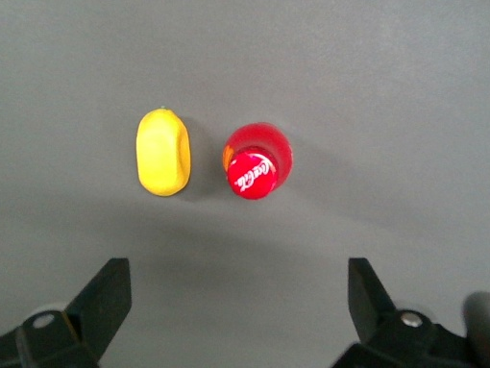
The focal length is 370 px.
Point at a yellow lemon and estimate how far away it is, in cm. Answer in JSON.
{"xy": [162, 139], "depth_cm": 32.2}
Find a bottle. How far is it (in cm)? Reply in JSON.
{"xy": [257, 159], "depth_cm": 18.3}
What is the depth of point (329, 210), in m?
0.37
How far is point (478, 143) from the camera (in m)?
0.37
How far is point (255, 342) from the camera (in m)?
0.38
